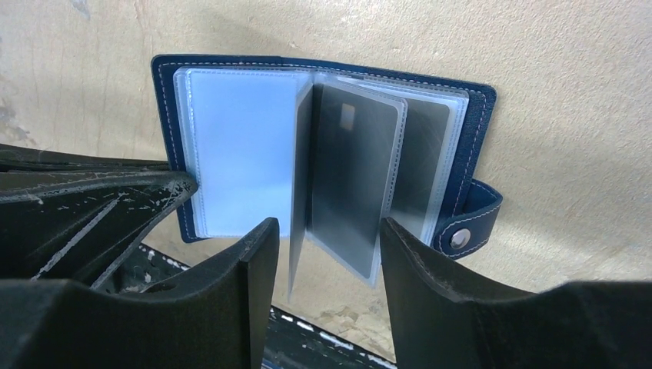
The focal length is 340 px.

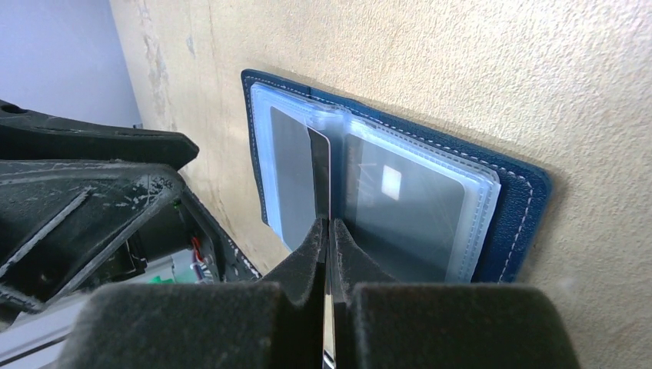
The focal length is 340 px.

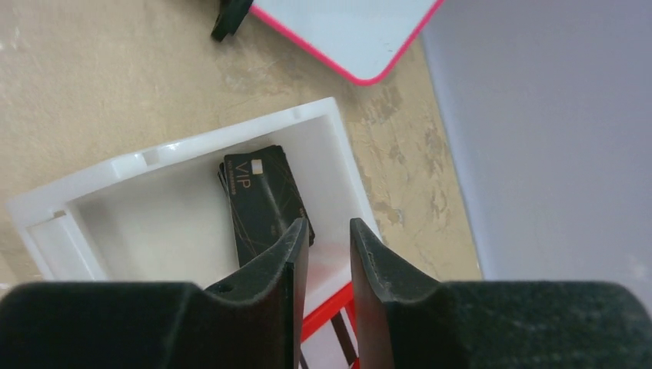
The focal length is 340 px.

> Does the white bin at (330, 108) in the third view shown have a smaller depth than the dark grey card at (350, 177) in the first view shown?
Nope
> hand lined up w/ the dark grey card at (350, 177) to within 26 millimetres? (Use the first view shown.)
Yep
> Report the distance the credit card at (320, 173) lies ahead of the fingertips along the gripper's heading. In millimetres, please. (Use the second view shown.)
16 millimetres
